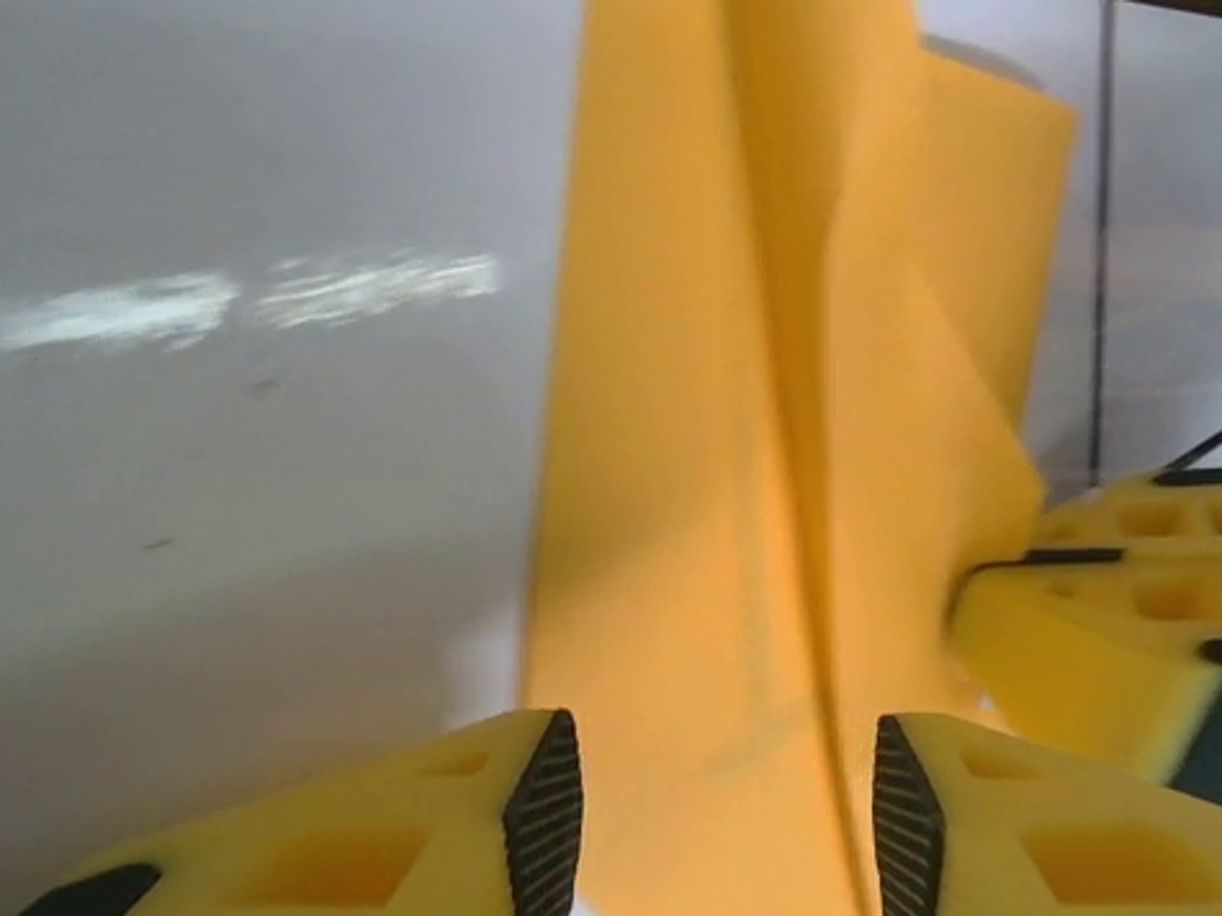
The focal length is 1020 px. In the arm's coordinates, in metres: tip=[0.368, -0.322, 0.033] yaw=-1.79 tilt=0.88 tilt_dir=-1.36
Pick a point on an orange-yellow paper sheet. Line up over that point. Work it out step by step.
Orange-yellow paper sheet: at (806, 245)
Where the gripper would land: (577, 690)
Offset right in the picture ≈ 0.031 m
Offset up in the picture ≈ 0.047 m
Picture right, in the arm's axes = (cos(yaw), sin(yaw)) = (cos(-1.79), sin(-1.79)) = (-0.217, -0.976)
Picture up, in the arm's axes = (-sin(yaw), cos(yaw)) = (0.976, -0.217)
Move = offset right · picture right + offset up · picture up = 0.031 · (-0.217, -0.976) + 0.047 · (0.976, -0.217) = (0.039, -0.040) m
New position = tip + move = (0.368, -0.322) + (0.039, -0.040) = (0.407, -0.362) m
Distance to move = √(0.039² + (-0.040)²) = 0.056 m
Lined up already (within 0.02 m)? 0.056 ≥ 0.02, so no
